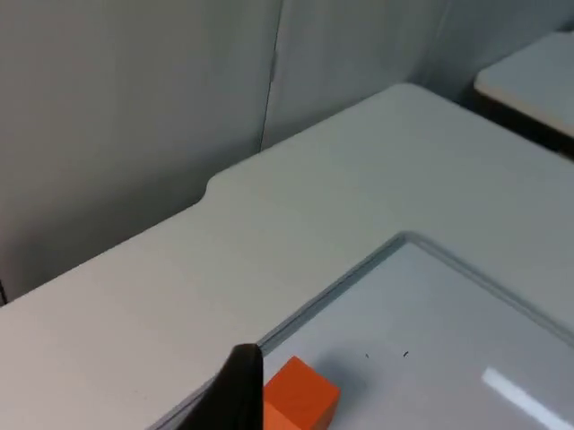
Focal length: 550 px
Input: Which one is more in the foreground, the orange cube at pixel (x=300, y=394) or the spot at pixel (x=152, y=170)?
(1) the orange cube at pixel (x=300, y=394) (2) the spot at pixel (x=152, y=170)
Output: 1
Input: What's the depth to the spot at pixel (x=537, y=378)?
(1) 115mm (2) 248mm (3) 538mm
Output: 3
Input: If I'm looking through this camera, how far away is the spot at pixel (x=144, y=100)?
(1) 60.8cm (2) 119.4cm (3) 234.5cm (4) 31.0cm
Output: 1
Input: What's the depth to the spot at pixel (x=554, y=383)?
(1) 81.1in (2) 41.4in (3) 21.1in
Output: 3
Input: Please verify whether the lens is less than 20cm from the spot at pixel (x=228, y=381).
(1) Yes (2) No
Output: 1
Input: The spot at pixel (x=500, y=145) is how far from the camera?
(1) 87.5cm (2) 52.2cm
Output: 1
